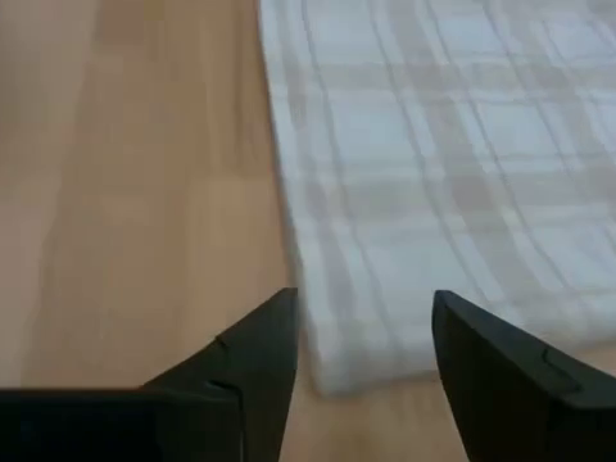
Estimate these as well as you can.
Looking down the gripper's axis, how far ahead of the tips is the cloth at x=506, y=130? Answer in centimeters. 12.1 centimeters more.
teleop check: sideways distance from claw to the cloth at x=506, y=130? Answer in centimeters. Estimate: 7.9 centimeters to the right.
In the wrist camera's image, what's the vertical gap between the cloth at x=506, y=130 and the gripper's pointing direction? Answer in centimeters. The cloth at x=506, y=130 is 3.0 centimeters up.
